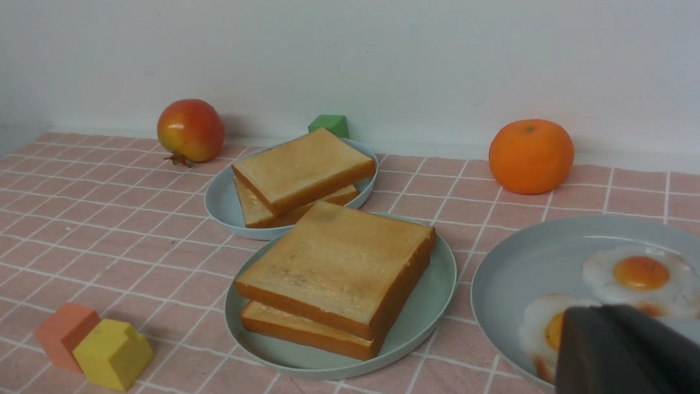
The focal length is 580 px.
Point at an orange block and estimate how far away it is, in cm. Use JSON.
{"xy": [68, 326], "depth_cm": 44.7}
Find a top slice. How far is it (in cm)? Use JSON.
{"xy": [314, 165], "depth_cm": 59.5}
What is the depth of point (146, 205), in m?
0.66
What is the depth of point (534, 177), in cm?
53.2
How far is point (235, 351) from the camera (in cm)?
44.5
